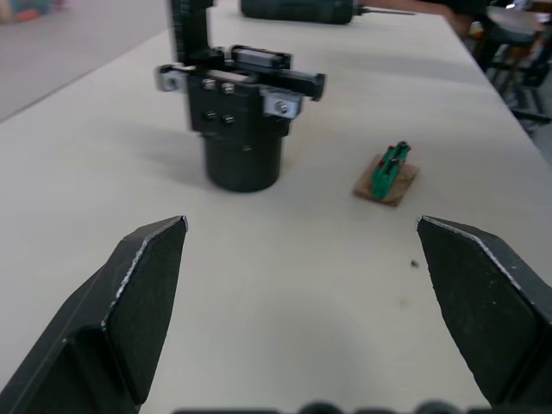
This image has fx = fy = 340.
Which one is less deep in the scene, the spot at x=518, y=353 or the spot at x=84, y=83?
The spot at x=518, y=353.

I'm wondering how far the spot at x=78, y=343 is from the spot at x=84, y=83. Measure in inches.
14.2in.

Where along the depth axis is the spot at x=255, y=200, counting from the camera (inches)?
8.4in.

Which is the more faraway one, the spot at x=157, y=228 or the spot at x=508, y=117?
The spot at x=508, y=117.

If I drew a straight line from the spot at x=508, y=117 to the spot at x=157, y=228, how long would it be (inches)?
13.2in.

